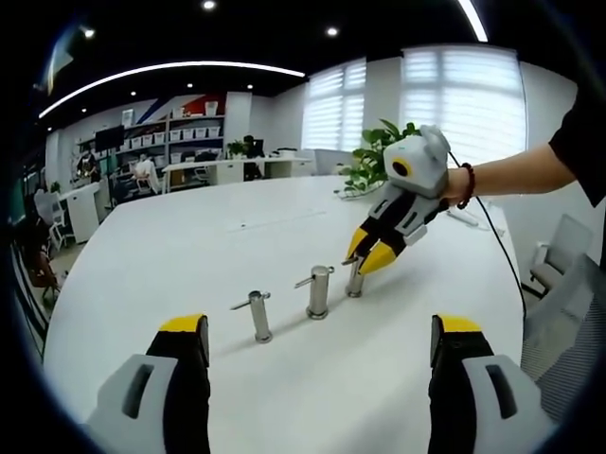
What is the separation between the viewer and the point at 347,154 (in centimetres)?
180.8

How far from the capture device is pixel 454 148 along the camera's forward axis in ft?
5.99

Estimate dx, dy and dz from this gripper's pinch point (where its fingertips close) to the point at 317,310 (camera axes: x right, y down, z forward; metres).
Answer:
(0.000, 0.035, 0.103)

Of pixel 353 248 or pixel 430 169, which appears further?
pixel 353 248

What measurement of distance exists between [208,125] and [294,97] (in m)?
2.34

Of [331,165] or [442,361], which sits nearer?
[442,361]

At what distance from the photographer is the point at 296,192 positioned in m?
0.82

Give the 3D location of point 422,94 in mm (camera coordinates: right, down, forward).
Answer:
(1449, -1824, 1932)

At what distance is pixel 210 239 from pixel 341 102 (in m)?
3.82

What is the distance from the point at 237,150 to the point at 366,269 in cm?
354.7

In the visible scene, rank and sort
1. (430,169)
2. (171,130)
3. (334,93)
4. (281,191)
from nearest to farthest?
(430,169) → (281,191) → (334,93) → (171,130)

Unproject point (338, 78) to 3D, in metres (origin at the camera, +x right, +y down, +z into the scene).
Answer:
(0.474, -2.999, 3.127)

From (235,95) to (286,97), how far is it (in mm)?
1450

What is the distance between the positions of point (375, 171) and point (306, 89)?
14.607 feet

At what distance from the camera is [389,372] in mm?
152

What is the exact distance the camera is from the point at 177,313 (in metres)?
0.19

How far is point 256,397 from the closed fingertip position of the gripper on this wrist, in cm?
10.2

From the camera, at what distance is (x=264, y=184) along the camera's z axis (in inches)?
37.70

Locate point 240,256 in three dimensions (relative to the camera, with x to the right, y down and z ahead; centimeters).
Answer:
(-13.2, 4.7, 33.5)

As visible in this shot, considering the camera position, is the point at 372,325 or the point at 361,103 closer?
the point at 372,325

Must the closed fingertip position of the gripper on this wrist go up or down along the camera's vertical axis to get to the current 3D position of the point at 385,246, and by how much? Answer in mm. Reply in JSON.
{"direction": "up", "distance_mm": 39}

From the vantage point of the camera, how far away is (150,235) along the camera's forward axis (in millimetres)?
366

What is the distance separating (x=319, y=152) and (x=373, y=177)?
1.06 metres

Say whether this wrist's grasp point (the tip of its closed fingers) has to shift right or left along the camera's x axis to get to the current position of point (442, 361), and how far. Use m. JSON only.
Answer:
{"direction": "right", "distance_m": 0.056}

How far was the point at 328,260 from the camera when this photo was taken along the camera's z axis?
0.35m

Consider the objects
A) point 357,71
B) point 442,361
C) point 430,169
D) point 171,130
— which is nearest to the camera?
point 442,361

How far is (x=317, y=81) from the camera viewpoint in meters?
3.60
